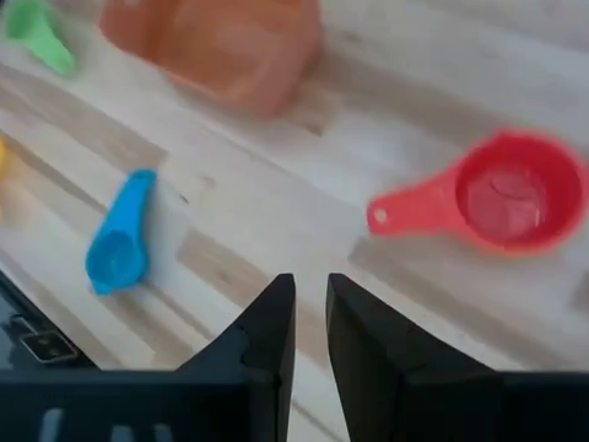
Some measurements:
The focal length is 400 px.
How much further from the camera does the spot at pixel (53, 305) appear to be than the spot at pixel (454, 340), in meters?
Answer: About 0.119 meters further away.
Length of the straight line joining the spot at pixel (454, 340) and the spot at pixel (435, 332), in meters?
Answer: Approximately 0.016 meters.
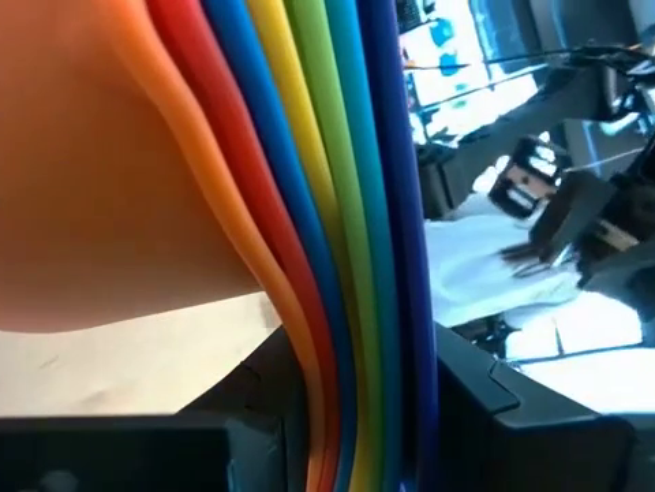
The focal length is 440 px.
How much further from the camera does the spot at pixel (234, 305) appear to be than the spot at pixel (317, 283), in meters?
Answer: About 0.253 meters further away.
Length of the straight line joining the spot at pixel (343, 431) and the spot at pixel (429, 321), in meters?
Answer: Approximately 0.026 meters.
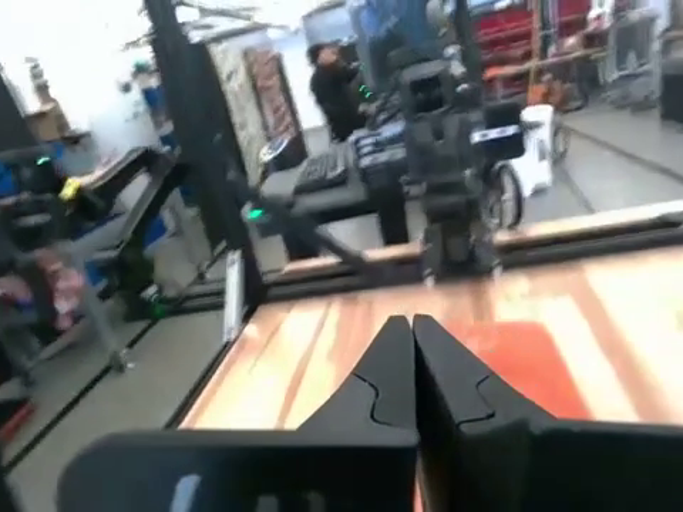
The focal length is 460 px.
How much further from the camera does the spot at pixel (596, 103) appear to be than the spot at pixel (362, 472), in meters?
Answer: About 5.298 meters further away.
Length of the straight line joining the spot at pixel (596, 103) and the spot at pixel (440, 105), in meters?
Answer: Approximately 5.849 meters.
